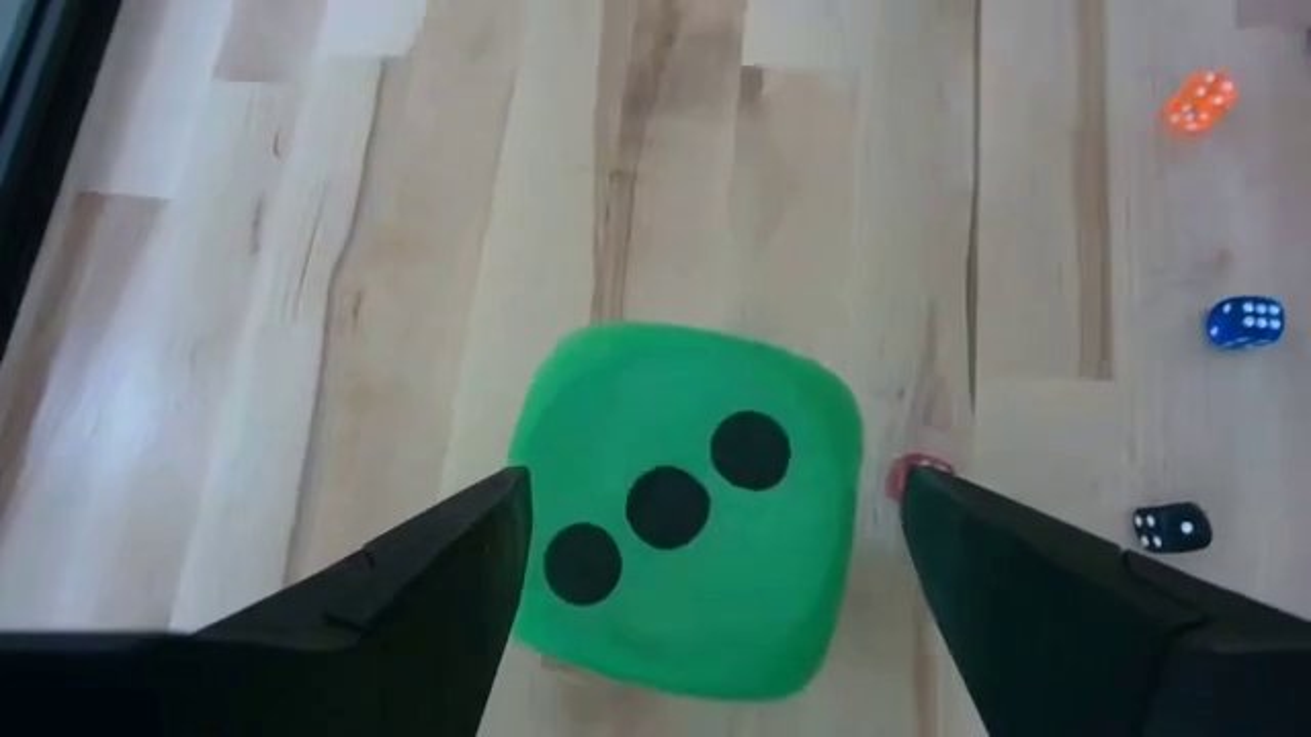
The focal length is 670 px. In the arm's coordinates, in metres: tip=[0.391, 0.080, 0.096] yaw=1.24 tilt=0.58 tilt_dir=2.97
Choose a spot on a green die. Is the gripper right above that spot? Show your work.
Green die: pixel (681, 514)
Where the gripper would land: (724, 497)
Gap right in the picture ≈ -0.009 m
Gap up in the picture ≈ -0.003 m
Picture right, in the arm's axes = (cos(yaw), sin(yaw)) = (cos(1.24), sin(1.24)) = (0.325, 0.946)
Picture up, in the arm's axes = (-sin(yaw), cos(yaw)) = (-0.946, 0.325)
Move = gap right × picture right + gap up × picture up = -0.009 × (0.325, 0.946) + (-0.003) × (-0.946, 0.325) = (0.000, -0.009) m
Target = tip + move = (0.391, 0.080) + (0.000, -0.009) = (0.391, 0.071) m
Length of the move = √(0.000² + (-0.009)²) = 0.009 m
Lined up (within 0.02 m)? 0.009 < 0.02, so yes
